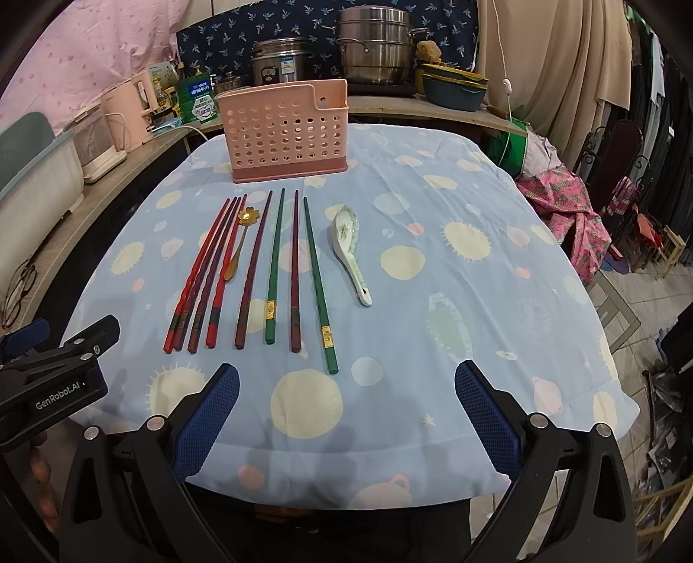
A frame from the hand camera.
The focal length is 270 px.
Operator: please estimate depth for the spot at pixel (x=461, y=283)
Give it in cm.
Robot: 24.9 centimeters
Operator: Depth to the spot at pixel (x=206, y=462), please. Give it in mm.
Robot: 145 millimeters
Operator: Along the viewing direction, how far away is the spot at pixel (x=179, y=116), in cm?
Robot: 66.3 centimeters
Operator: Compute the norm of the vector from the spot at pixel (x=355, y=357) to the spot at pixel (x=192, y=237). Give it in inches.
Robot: 10.0 inches
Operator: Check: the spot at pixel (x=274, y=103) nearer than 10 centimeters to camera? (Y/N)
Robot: N
